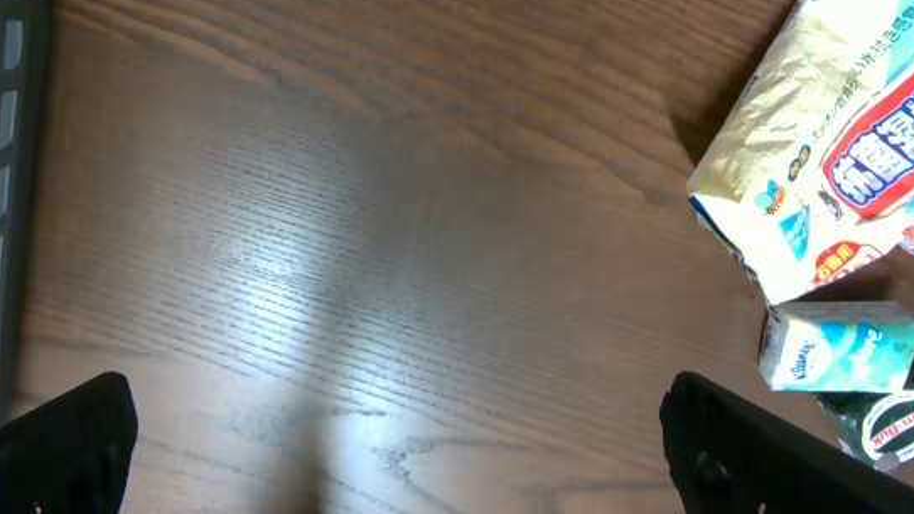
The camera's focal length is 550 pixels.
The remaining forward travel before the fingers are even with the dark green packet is 18 centimetres.
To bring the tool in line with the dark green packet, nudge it right.
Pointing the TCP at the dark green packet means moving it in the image down.
